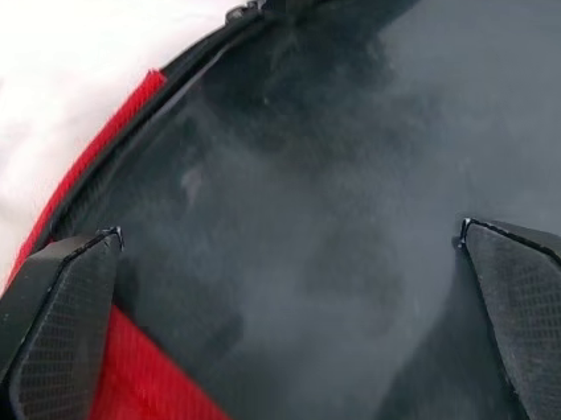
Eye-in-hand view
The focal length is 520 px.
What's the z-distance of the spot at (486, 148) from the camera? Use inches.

Close to 4.9in.

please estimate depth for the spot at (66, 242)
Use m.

That's 0.087m.

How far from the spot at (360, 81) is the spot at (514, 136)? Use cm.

My estimate is 3.8cm.

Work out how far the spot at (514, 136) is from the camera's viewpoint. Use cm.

About 12.5cm from the camera.

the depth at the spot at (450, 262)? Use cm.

About 11.0cm.

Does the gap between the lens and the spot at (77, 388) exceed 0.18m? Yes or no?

No.

